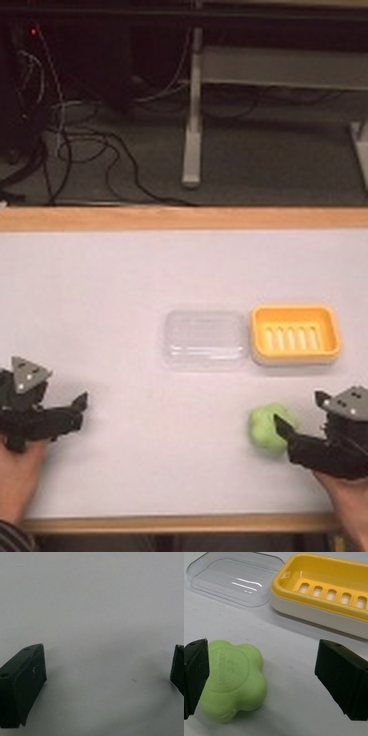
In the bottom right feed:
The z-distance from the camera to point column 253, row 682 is 11.6 centimetres.
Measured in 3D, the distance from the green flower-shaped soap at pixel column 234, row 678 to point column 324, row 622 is 11.5 centimetres.
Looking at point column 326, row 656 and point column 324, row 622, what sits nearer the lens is point column 326, row 656.
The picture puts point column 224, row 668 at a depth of 11.8 centimetres.
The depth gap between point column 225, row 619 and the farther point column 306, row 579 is 4.0 centimetres.
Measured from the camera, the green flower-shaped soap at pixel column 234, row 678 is 11.4 centimetres away.
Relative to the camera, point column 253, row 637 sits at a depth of 18.2 centimetres.
